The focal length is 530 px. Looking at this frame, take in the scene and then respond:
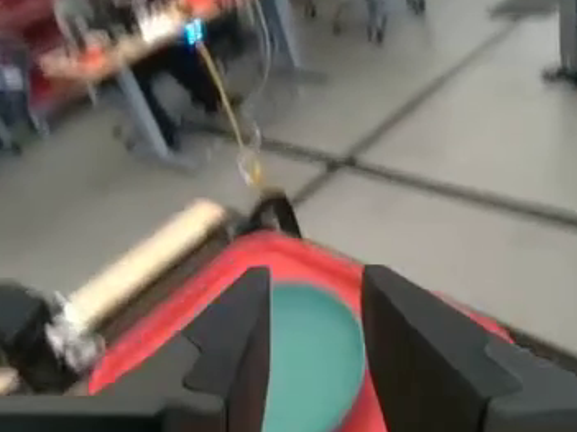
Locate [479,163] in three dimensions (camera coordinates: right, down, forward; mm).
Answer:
(789, -221, 2250)

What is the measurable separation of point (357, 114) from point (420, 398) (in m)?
2.92

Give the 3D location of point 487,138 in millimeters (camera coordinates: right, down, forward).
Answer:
(870, -342, 2374)

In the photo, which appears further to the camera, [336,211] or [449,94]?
[449,94]

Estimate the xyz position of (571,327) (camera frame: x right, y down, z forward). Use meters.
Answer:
(0.783, 0.309, 1.526)

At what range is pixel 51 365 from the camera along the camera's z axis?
0.69 m

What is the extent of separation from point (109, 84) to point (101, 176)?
23.29 inches

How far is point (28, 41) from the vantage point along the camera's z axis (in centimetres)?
383.5

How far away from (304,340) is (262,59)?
11.452 ft

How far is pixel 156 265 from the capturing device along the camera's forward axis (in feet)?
2.85

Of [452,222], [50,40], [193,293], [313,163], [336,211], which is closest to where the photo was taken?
[193,293]

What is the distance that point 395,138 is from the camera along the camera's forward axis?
2.60 meters

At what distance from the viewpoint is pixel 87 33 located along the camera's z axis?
2559 millimetres

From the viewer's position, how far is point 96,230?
8.721 feet

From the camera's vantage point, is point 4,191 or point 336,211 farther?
point 4,191

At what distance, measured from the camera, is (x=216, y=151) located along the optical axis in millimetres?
2990

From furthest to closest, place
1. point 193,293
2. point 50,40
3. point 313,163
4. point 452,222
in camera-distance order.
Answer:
1. point 50,40
2. point 313,163
3. point 452,222
4. point 193,293

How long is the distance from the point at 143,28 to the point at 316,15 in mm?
2193

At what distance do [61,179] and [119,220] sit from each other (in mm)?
925

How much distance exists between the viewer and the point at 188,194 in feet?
8.80

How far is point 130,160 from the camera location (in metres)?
3.24

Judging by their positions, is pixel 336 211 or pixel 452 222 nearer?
pixel 452 222

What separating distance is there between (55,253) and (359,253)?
153.1cm
